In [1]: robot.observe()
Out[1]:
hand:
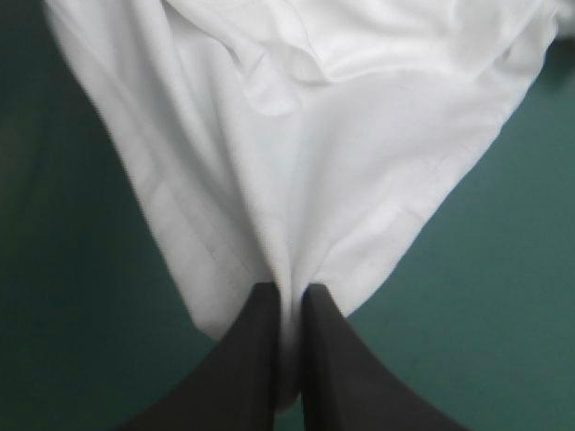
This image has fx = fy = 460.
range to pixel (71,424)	29.9 cm
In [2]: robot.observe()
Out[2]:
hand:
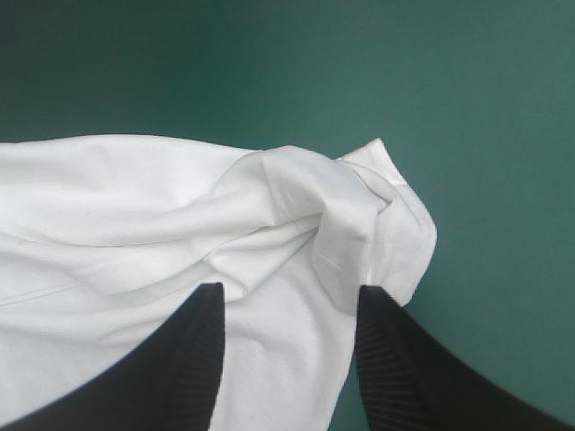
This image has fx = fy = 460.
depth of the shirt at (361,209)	21.8 cm
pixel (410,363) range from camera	8.3 cm
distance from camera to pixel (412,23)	28.2 cm
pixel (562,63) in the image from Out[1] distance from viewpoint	31.3 cm
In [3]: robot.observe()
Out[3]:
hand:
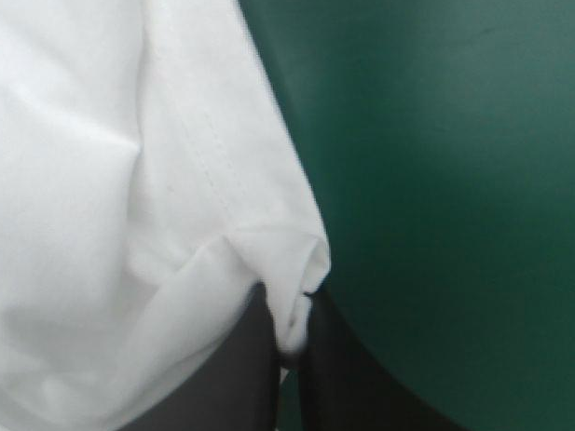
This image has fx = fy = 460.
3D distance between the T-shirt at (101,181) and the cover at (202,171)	2.4 cm
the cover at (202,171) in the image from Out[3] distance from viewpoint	10.7 cm
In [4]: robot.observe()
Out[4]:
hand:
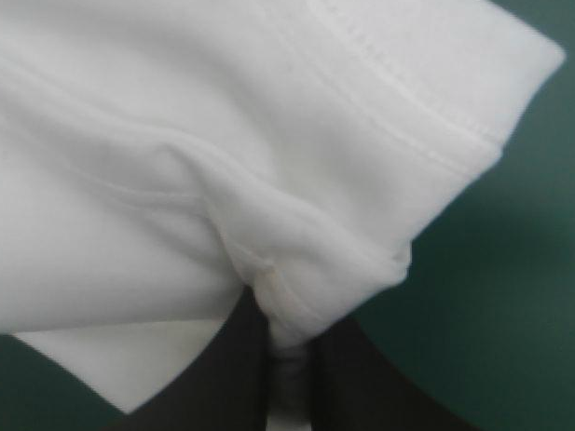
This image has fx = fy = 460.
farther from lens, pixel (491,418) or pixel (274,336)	Pixel (491,418)
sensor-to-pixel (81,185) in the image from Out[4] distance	10.2 cm
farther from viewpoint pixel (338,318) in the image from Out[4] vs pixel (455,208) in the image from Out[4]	Pixel (455,208) in the image from Out[4]
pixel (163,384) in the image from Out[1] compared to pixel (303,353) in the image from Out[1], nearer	Pixel (303,353) in the image from Out[1]
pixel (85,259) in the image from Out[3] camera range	11.3 cm
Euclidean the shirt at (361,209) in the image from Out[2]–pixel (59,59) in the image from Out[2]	24.4 cm
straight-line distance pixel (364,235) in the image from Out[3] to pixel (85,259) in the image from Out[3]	6.9 cm
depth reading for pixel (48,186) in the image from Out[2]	29.1 cm
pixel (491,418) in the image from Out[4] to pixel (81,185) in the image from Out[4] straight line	12.2 cm
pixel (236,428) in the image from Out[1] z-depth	6.2 cm
